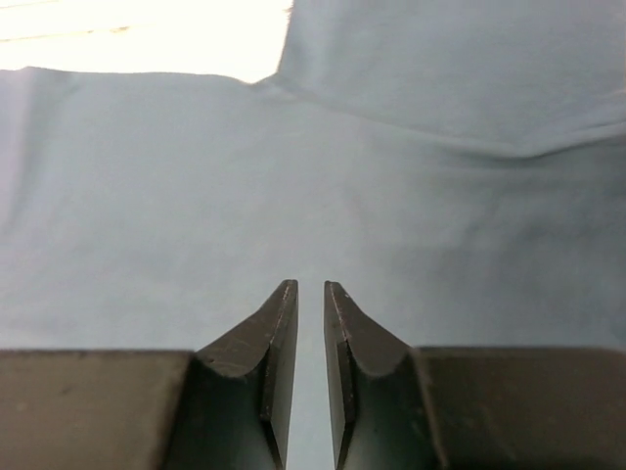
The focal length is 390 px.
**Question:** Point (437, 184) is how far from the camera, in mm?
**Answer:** Estimated at 245 mm.

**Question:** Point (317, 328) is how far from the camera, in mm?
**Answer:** Estimated at 273 mm.

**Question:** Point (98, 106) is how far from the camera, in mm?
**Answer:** Estimated at 309 mm.

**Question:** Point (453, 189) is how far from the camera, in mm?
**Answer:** Estimated at 243 mm.

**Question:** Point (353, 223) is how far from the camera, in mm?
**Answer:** Estimated at 261 mm.

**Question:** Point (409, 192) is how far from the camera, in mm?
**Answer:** Estimated at 250 mm.

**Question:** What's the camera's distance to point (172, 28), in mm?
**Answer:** Somewhere near 288 mm.

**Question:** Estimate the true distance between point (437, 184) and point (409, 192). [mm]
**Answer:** My estimate is 18 mm.

